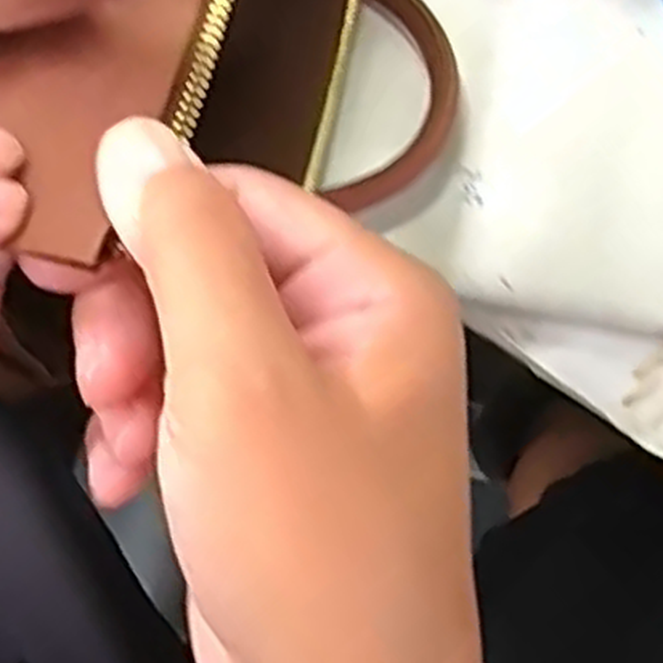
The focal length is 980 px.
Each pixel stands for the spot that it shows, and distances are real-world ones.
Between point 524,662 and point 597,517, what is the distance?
7.8 centimetres

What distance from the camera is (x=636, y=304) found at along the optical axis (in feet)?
1.063

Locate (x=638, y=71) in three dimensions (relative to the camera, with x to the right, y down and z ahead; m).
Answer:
(0.110, -0.093, 0.342)

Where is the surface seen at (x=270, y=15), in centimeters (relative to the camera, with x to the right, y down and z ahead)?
(-2.1, -11.0, 33.2)

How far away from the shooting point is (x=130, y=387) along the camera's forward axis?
19.7cm

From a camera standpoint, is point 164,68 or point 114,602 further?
point 114,602

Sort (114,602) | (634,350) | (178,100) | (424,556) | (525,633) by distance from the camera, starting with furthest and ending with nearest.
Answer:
(525,633)
(114,602)
(634,350)
(178,100)
(424,556)

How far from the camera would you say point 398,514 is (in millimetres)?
175

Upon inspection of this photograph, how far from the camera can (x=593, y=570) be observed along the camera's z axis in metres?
0.481

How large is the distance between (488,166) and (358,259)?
0.517 feet

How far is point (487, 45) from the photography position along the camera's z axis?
354mm

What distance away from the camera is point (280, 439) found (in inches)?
6.61

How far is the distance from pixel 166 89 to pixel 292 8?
144 mm

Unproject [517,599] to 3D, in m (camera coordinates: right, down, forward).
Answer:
(0.093, 0.133, 0.494)

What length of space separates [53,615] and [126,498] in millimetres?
241

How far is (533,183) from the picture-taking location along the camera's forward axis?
1.103 feet

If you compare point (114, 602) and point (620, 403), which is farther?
point (114, 602)

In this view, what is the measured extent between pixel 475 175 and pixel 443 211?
0.058 ft

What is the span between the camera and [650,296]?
0.324 meters

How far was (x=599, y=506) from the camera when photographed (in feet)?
1.619

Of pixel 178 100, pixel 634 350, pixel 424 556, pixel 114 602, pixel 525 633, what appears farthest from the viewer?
pixel 525 633

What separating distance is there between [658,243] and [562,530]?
0.713 feet
